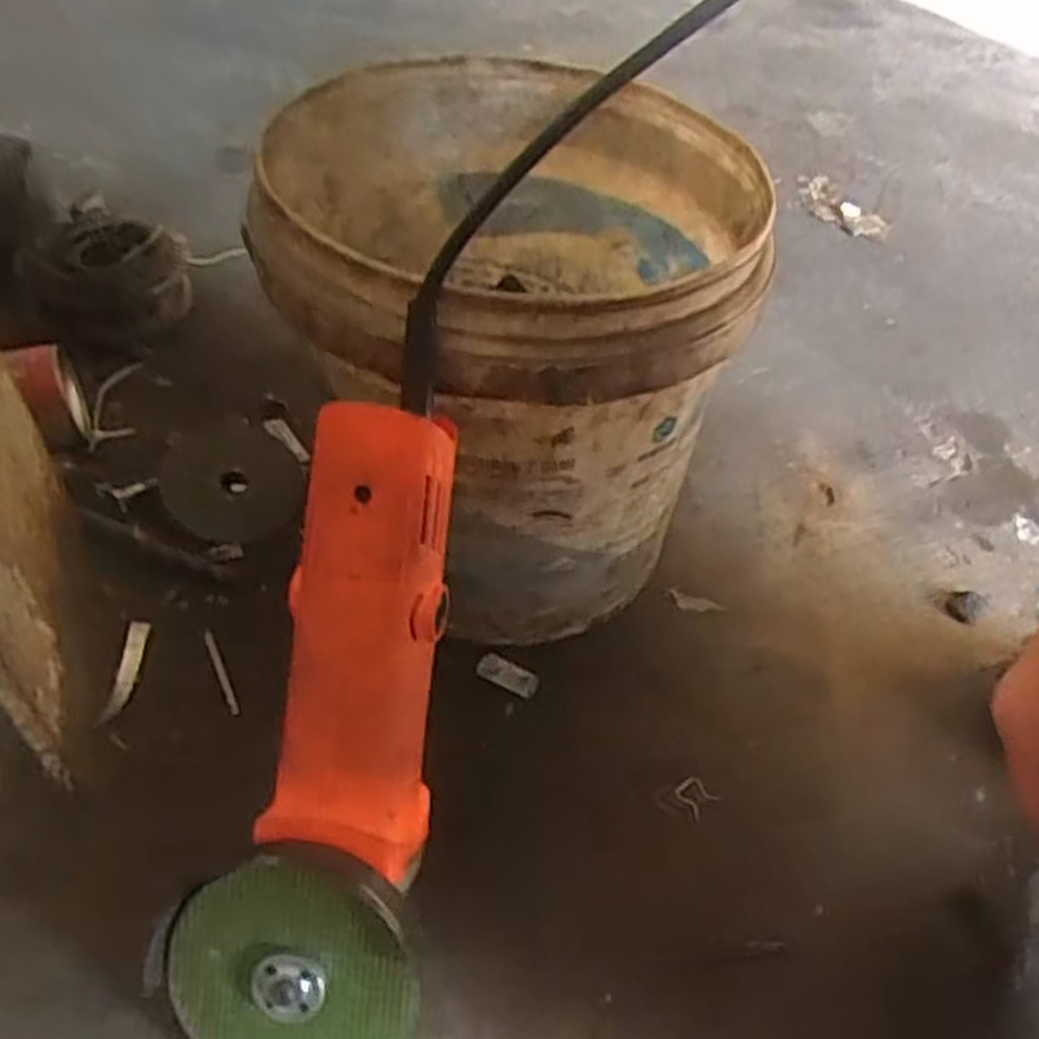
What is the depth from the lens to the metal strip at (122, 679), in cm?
51.5
